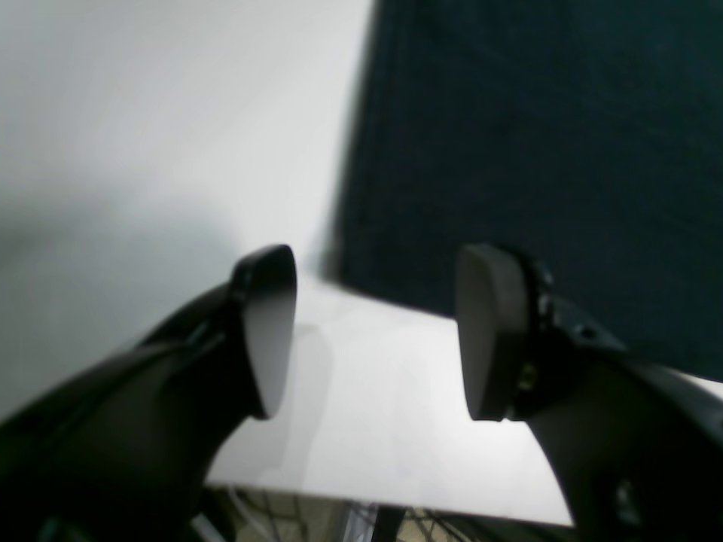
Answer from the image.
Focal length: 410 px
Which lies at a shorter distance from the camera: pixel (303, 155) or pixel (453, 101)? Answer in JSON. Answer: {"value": "pixel (303, 155)"}
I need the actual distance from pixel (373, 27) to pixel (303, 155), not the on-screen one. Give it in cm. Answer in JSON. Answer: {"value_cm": 7.8}
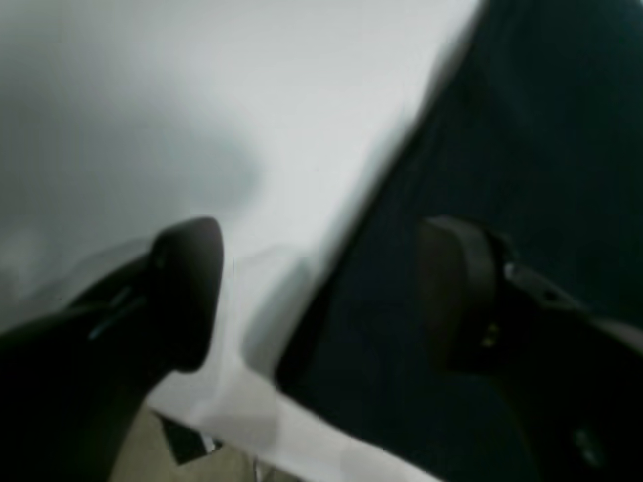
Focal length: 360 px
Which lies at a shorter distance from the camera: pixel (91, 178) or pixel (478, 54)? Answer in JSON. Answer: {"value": "pixel (91, 178)"}
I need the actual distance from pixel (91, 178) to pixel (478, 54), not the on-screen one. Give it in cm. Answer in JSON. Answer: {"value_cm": 20.5}
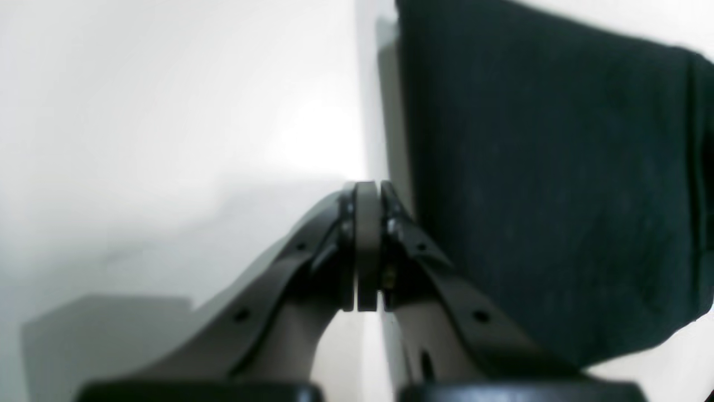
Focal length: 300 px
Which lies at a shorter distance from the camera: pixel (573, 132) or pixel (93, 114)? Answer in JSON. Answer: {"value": "pixel (93, 114)"}
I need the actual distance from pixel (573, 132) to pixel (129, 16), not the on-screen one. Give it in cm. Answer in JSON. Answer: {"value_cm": 18.5}
